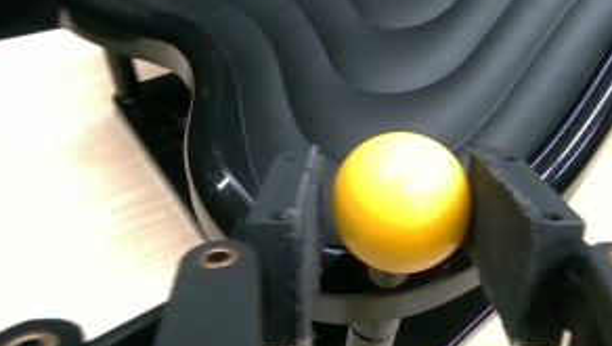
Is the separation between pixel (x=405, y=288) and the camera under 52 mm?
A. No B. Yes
A
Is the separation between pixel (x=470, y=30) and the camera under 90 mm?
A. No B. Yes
A
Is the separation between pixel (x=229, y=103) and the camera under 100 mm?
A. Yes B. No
B
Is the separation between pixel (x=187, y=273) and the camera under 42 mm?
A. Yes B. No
B
